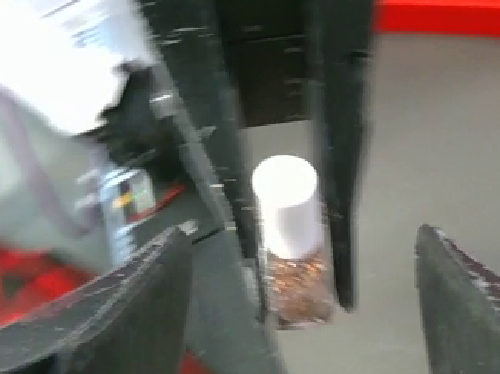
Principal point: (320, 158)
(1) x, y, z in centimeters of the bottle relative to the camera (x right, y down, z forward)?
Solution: (-0.7, 2.9, 17.5)
